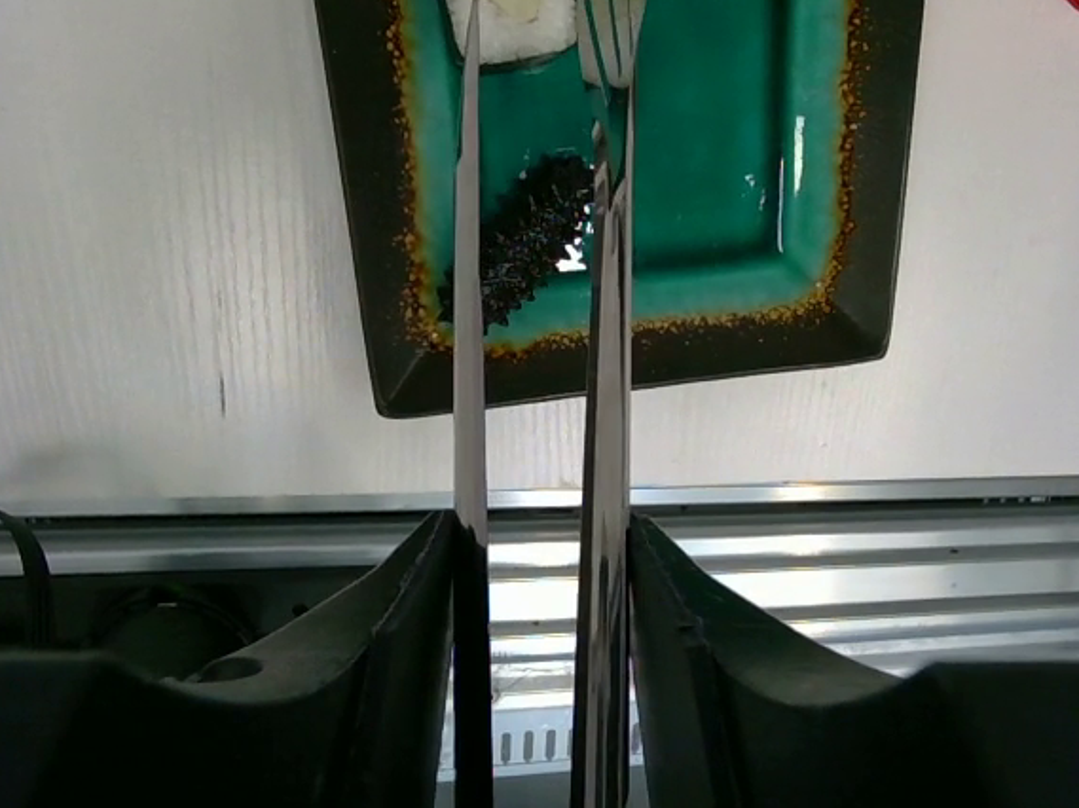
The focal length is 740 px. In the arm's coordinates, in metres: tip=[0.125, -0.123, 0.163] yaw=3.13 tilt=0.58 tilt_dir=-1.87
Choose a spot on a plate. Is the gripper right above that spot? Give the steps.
Plate: pixel (776, 82)
Going straight down, the gripper lands at: (483, 381)
Error right in the image: about 0.110 m
Error up in the image: about 0.107 m
Image right, in the arm's axes = (cos(yaw), sin(yaw)) = (cos(3.13), sin(3.13)) = (-1.000, 0.012)
Image up, in the arm's axes = (-sin(yaw), cos(yaw)) = (-0.012, -1.000)
Move = error right * image right + error up * image up = 0.110 * (-1.000, 0.012) + 0.107 * (-0.012, -1.000) = (-0.111, -0.106) m
New position = tip + move = (0.125, -0.123) + (-0.111, -0.106) = (0.014, -0.229) m
Distance to move = sqrt((-0.111)^2 + (-0.106)^2) = 0.153 m
Lined up (within 0.02 m)? 0.153 >= 0.02, so no
